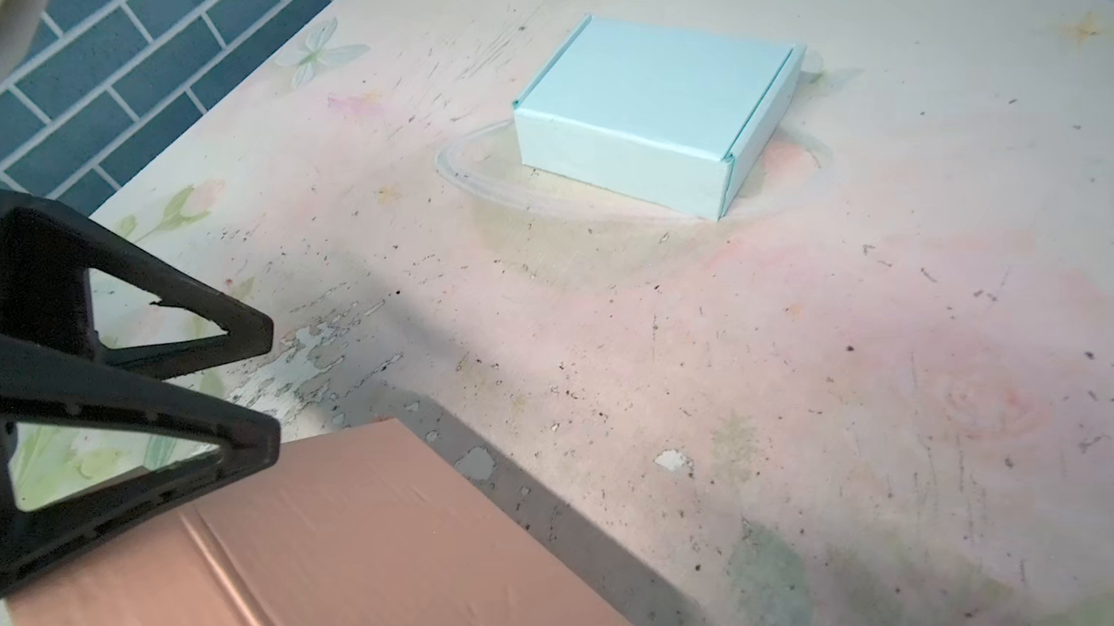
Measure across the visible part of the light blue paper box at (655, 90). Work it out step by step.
Physical size ≈ 11.0 cm
Opposite edges: (627, 193), (672, 28)
Apparent size = √((672 - 627)² + (193 - 28)²) = 171 px
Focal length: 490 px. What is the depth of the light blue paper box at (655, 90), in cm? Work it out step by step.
Depth = focal length × physical size / apparent size = 490 × 11.0 / 171 = 31.5 cm
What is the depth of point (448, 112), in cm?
42.2
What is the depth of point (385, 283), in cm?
34.7
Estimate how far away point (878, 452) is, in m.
0.227
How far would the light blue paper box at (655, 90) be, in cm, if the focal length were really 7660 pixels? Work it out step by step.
Depth = focal length × physical size / apparent size = 7660 × 11.0 / 171 = 492.7 cm
